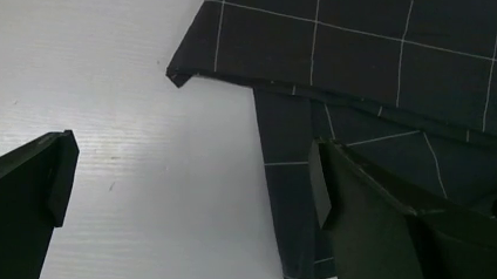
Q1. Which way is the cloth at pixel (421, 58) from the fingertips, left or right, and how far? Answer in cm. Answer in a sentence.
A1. To be in line with the cloth at pixel (421, 58), the fingertips should slide 20.8 cm right.

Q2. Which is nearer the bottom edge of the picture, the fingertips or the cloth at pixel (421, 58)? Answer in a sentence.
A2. The fingertips are nearer the bottom of the picture than the cloth at pixel (421, 58).

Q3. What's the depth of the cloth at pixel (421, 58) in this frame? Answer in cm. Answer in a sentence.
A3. The cloth at pixel (421, 58) lies at roughly 44.0 cm from the camera.

